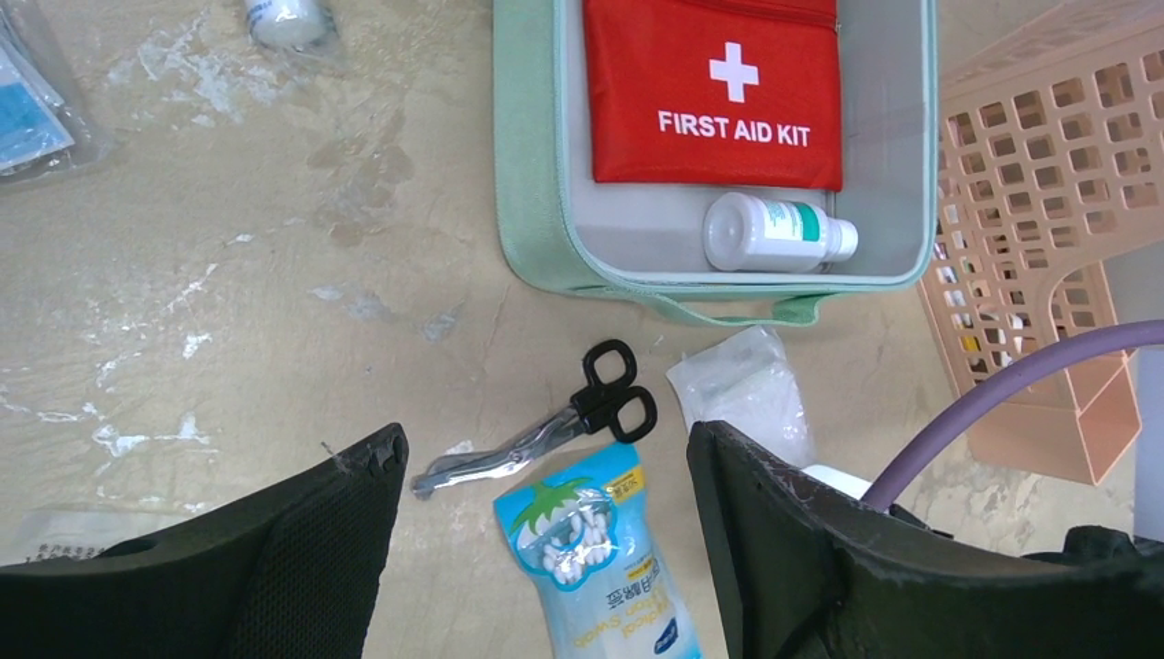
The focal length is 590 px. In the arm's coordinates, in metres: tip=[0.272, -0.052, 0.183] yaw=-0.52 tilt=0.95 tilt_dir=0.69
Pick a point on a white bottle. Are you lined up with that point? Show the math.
White bottle: pixel (765, 236)
Going straight down, the gripper lands at: (425, 392)
Gap right in the picture: about 0.177 m
Gap up in the picture: about 0.087 m
Picture right, in the arm's axes = (cos(yaw), sin(yaw)) = (cos(-0.52), sin(-0.52)) = (0.868, -0.497)
Picture up, in the arm's axes = (-sin(yaw), cos(yaw)) = (0.497, 0.868)
Move = gap right * picture right + gap up * picture up = 0.177 * (0.868, -0.497) + 0.087 * (0.497, 0.868) = (0.197, -0.012) m
Goal = tip + move = (0.272, -0.052) + (0.197, -0.012) = (0.469, -0.064) m
Distance to move = sqrt(0.197^2 + (-0.012)^2) = 0.197 m
Lined up (within 0.02 m)? 0.197 >= 0.02, so no
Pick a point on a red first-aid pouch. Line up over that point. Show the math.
Red first-aid pouch: pixel (713, 72)
Going straight down, the gripper lands at: (425, 392)
Gap right in the picture: about 0.160 m
Gap up in the picture: about 0.190 m
Picture right, in the arm's axes = (cos(yaw), sin(yaw)) = (cos(-0.52), sin(-0.52)) = (0.868, -0.497)
Picture up, in the arm's axes = (-sin(yaw), cos(yaw)) = (0.497, 0.868)
Move = gap right * picture right + gap up * picture up = 0.160 * (0.868, -0.497) + 0.190 * (0.497, 0.868) = (0.233, 0.085) m
Goal = tip + move = (0.272, -0.052) + (0.233, 0.085) = (0.505, 0.033) m
Distance to move = sqrt(0.233^2 + 0.085^2) = 0.248 m
Lined up before the move (within 0.02 m)? 0.248 >= 0.02, so no
